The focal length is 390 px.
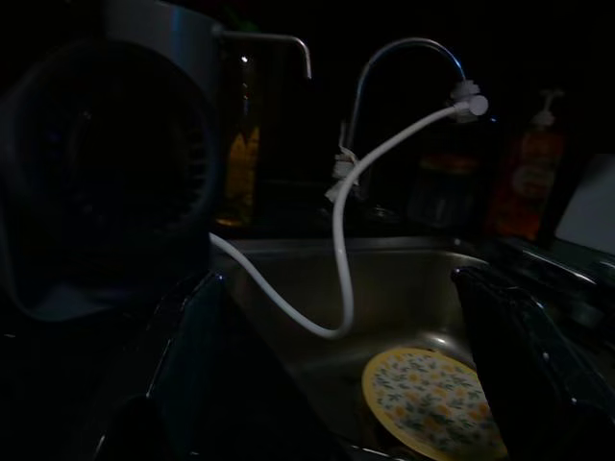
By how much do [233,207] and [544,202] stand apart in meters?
0.565

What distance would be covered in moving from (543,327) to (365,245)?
0.555 meters

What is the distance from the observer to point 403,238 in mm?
676

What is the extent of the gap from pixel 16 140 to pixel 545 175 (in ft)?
2.492

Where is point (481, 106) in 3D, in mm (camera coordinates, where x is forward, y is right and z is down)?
(555, 247, -173)

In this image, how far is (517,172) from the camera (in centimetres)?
69.9

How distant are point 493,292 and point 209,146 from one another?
0.268 meters

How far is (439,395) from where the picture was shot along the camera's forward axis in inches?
22.69

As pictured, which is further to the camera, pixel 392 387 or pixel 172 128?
pixel 392 387

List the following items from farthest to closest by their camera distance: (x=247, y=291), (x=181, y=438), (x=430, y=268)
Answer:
(x=430, y=268)
(x=247, y=291)
(x=181, y=438)

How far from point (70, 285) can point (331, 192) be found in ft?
1.278

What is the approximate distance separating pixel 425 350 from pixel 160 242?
551mm

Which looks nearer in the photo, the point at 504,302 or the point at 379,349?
the point at 504,302

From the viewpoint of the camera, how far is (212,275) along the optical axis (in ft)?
0.321

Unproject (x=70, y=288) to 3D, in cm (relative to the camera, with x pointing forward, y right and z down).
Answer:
(27.3, -17.1, 4.4)

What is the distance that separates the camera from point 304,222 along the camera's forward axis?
1.987 ft

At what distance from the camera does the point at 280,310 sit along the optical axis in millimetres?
537

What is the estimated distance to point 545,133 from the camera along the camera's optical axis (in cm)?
68.1

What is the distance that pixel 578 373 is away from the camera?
0.065 m

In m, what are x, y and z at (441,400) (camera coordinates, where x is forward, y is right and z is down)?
(0.567, 0.193, 0.257)

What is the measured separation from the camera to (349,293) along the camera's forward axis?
1.343ft

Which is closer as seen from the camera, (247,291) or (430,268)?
(247,291)

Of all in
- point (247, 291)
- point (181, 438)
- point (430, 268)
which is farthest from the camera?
point (430, 268)
